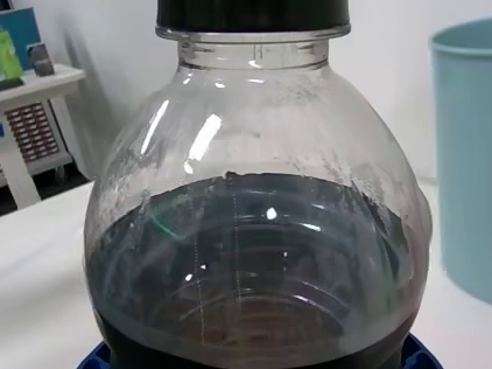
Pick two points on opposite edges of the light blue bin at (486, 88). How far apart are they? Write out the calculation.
True size ≈ 25.5 cm
Edges: (485, 20), (485, 299)
Apparent size = 299 - 20 = 279 px
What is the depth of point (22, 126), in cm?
307.2
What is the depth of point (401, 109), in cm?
62.1
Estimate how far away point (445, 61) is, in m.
0.353
